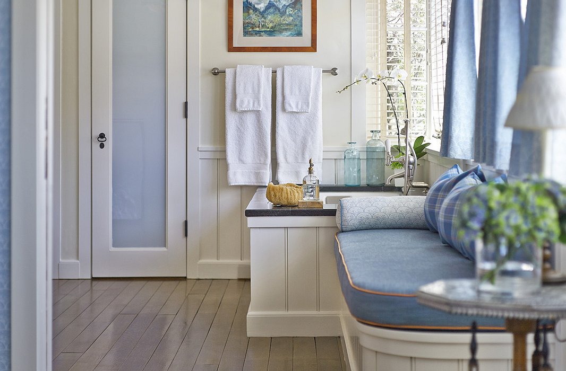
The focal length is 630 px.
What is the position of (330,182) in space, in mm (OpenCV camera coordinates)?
(311, -23, 4102)

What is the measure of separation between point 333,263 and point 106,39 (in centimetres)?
219

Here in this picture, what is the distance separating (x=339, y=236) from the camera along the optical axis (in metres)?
2.76

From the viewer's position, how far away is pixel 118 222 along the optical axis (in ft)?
13.5

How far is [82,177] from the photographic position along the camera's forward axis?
408cm

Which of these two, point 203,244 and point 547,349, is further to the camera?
point 203,244

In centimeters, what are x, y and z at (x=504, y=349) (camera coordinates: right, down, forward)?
(64, 47, 181)

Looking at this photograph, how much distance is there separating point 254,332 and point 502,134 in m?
1.44

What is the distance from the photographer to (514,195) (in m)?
1.26

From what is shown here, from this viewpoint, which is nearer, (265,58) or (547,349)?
(547,349)

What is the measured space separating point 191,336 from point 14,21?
1588 mm

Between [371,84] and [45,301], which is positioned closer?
[45,301]

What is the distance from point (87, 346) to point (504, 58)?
2.06 metres

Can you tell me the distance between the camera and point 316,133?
3.94 m

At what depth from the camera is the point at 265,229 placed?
9.53ft

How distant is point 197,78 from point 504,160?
238cm

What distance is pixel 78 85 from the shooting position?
4059 mm

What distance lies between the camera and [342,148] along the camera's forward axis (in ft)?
13.4

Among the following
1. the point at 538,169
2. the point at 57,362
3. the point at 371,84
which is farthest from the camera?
the point at 371,84

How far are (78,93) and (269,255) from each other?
1.94m

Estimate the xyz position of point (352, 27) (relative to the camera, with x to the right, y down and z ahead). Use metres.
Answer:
(0.45, -1.01, 4.01)

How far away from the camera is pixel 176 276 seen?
4.14 m

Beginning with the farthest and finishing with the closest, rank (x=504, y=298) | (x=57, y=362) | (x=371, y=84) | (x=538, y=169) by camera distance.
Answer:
(x=371, y=84), (x=57, y=362), (x=538, y=169), (x=504, y=298)
